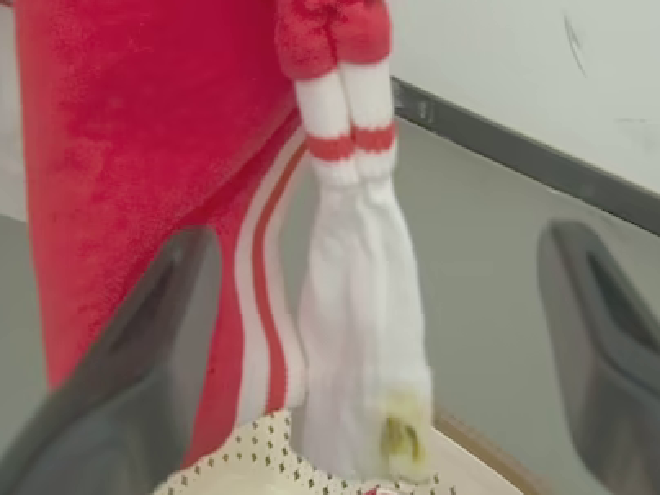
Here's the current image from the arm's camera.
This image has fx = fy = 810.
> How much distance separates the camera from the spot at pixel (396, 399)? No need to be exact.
It's roughly 12 centimeters from the lens.
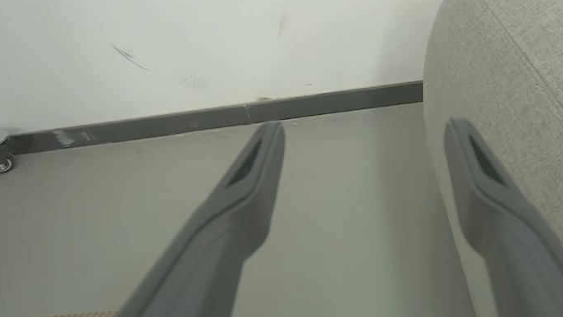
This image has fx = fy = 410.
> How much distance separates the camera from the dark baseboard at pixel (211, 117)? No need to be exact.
It's roughly 81 centimeters from the lens.
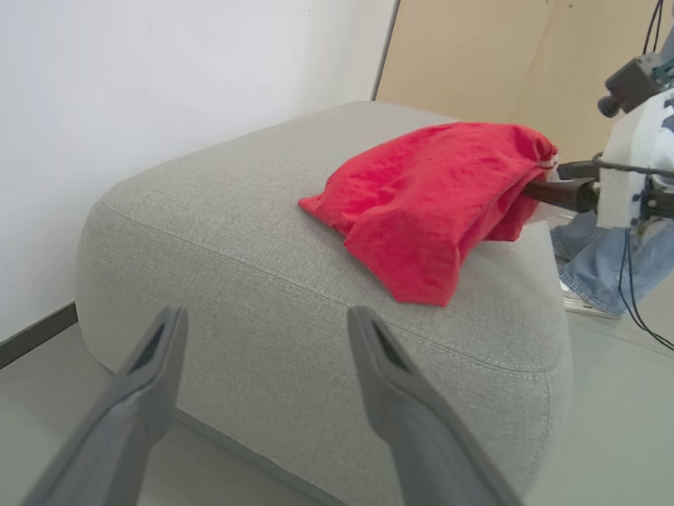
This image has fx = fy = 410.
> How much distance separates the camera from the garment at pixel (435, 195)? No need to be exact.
It's roughly 38 centimeters from the lens.
